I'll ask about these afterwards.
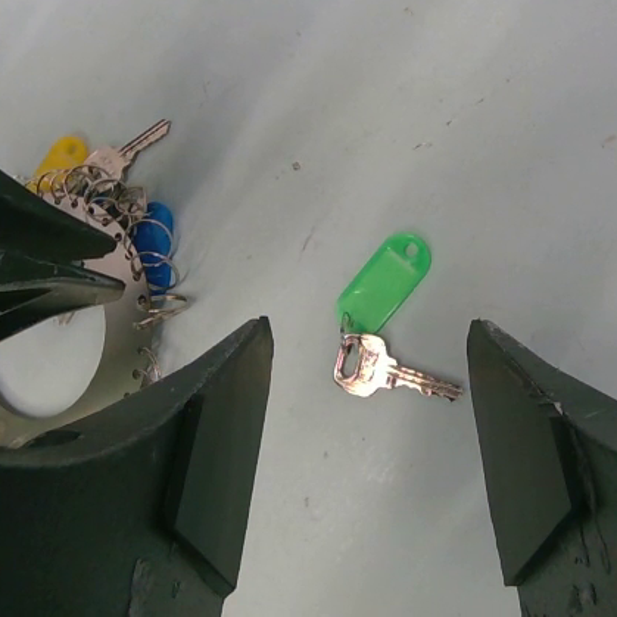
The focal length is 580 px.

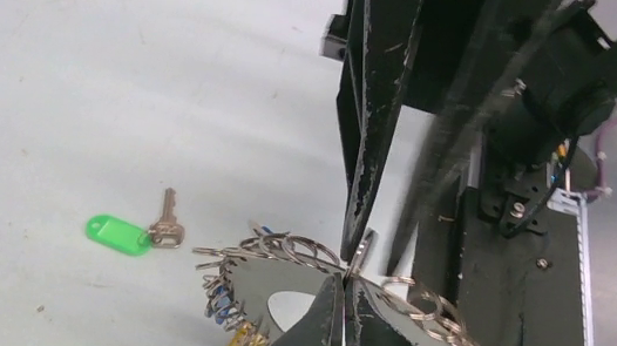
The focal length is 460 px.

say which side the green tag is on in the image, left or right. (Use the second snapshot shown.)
left
